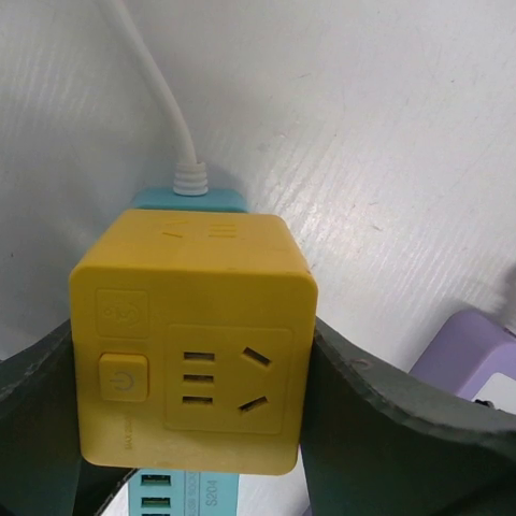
[request] If the photo were rotated a quarter turn clockwise, would the purple power strip end up nearer the top or bottom?
[reply] bottom
[request] Measuring each object's horizontal distance from the right edge of the image, which is closer, the purple power strip or the yellow cube plug?
[reply] the purple power strip
